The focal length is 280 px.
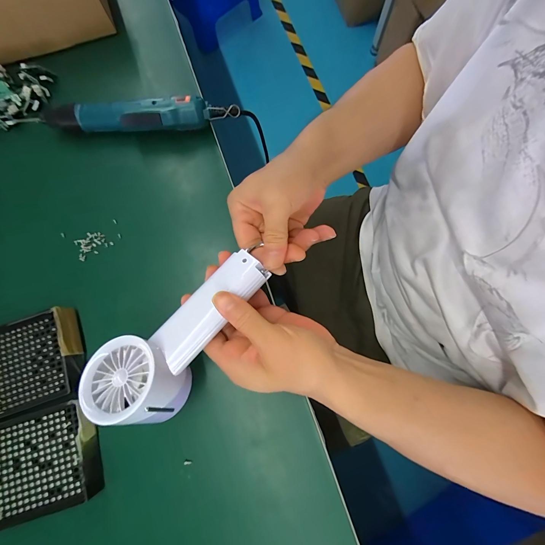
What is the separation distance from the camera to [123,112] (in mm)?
324

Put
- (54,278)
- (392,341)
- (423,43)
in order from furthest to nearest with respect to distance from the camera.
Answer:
(392,341) > (54,278) > (423,43)

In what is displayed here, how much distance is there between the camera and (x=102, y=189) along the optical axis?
0.359 meters

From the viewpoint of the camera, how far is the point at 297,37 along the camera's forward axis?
142.8 cm

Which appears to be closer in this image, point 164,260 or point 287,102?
point 164,260

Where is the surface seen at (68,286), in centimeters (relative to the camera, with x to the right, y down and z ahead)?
(-23.8, 1.6, 32.6)

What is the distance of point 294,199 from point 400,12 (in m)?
1.241

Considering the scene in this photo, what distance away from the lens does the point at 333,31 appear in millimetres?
1406

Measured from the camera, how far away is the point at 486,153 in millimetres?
230

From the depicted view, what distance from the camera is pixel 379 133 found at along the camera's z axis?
32.1 centimetres

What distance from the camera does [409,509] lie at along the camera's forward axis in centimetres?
93.1

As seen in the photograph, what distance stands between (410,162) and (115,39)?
0.450 metres

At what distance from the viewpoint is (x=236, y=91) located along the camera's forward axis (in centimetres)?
156.1

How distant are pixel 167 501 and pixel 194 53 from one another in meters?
1.640

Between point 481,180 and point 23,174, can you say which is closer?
point 481,180

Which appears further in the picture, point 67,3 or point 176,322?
point 67,3

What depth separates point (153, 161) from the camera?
0.356 m

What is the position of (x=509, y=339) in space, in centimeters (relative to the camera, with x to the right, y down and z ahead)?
(20.9, 5.9, 24.6)

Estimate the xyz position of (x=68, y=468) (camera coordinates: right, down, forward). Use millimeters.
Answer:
(-192, 184, 262)

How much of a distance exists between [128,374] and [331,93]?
58.30 inches

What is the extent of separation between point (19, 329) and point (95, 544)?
354 mm

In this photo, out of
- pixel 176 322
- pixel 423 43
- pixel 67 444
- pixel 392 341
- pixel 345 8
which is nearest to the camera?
pixel 176 322

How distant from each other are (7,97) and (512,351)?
0.638 metres
